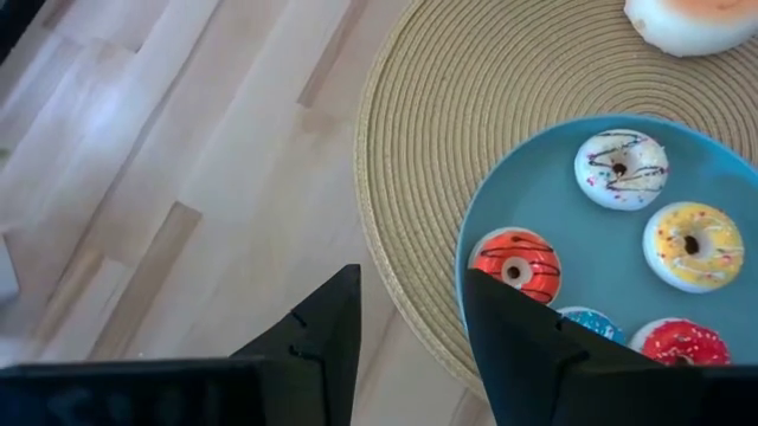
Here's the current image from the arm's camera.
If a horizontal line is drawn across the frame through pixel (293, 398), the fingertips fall above it.
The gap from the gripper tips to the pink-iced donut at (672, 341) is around 17.2 centimeters.
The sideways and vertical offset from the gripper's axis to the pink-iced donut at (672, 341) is 14.0 centimeters to the right and 7.3 centimeters down.
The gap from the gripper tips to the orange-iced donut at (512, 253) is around 11.7 centimeters.
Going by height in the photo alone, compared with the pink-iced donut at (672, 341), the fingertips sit higher.
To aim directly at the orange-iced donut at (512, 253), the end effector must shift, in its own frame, down.
